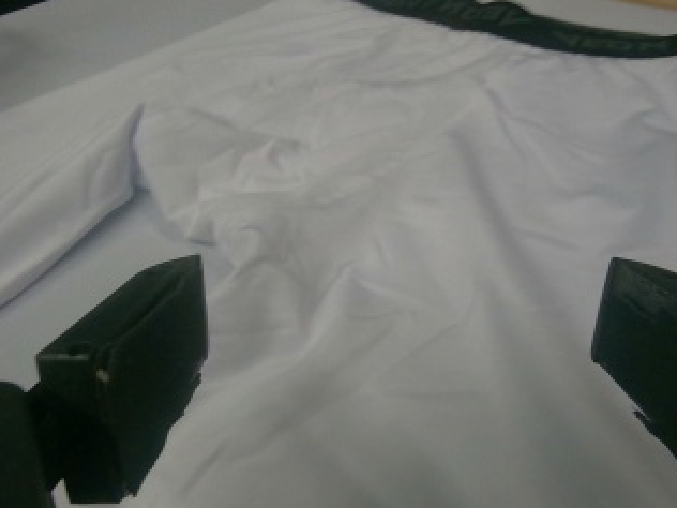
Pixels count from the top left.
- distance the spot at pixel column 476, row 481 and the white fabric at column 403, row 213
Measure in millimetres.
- approx 116 mm
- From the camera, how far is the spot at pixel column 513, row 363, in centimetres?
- 15.7 cm, roughly.
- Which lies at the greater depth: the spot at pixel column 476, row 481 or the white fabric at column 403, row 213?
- That would be the white fabric at column 403, row 213.
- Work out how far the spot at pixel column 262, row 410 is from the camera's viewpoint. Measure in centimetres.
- Its depth is about 15.8 cm.
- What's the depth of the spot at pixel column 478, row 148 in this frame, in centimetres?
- Looks like 23.8 cm.
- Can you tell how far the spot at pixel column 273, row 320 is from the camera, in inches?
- The camera is 7.2 in from the spot at pixel column 273, row 320.
